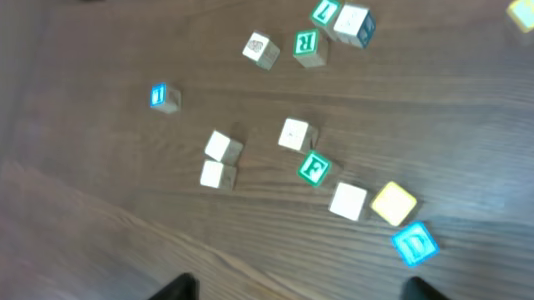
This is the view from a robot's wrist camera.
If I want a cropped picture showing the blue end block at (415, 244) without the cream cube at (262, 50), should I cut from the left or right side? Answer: left
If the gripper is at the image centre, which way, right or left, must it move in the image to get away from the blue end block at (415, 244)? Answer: left
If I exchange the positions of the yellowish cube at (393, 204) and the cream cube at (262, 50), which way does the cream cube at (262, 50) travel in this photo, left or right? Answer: right
